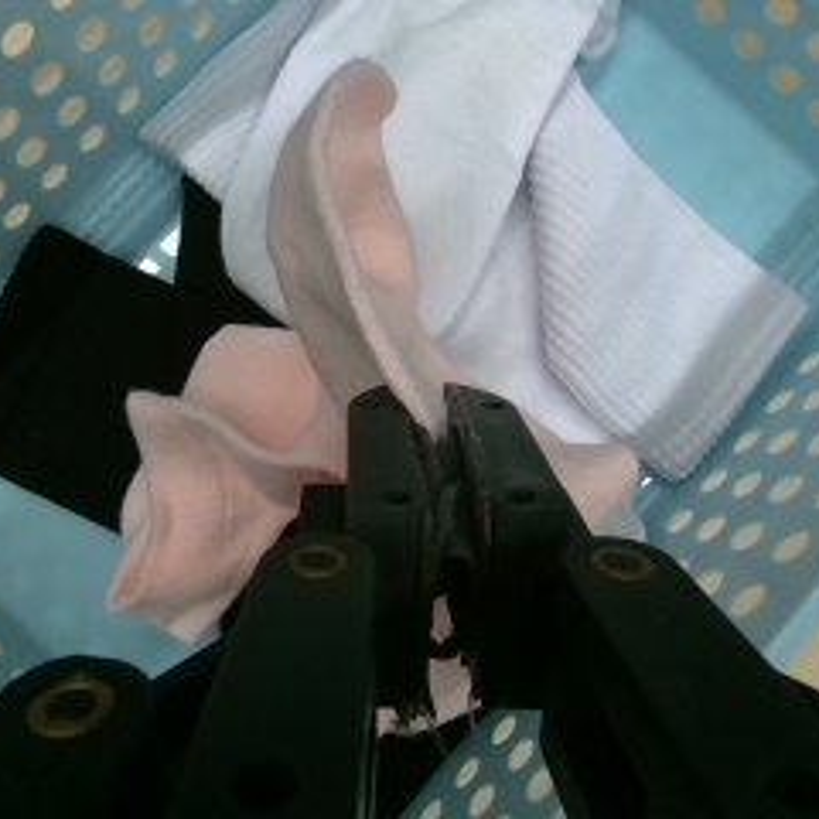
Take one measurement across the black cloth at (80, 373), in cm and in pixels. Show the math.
True span ≈ 10.1 cm
Edges: (0, 477), (214, 203)
Span in the image = √((214 - 0)² + (477 - 203)²) = 348 px
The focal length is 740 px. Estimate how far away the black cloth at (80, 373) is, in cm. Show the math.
Depth = focal length × true span / span in the image = 740 × 10.1 / 348 = 21.5 cm
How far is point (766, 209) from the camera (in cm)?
23.5
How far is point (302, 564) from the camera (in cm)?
7.3
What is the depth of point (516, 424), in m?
0.11
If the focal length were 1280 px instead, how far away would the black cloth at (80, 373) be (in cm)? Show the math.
Depth = focal length × true span / span in the image = 1280 × 10.1 / 348 = 37.1 cm
